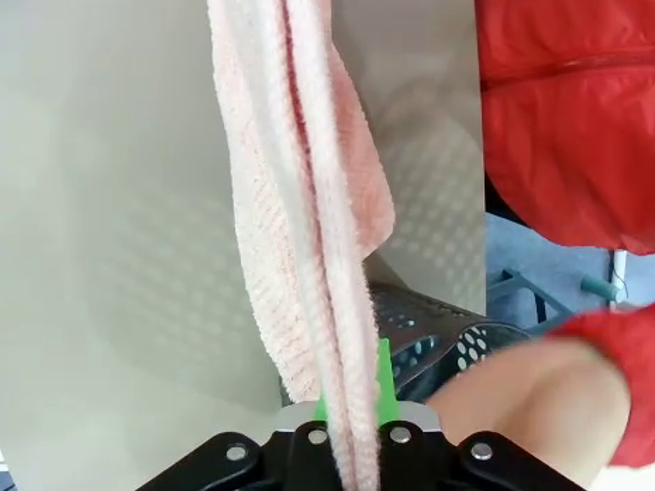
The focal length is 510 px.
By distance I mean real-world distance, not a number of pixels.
est. distance the point at (552, 87) to the point at (531, 248) ... 1.378 m
distance from the point at (431, 280) to the point at (169, 192) ... 0.299 m
closer to viewer the point at (431, 280) vs the point at (552, 87) ... The point at (552, 87)
the point at (110, 315) z distance from camera ... 0.477 m
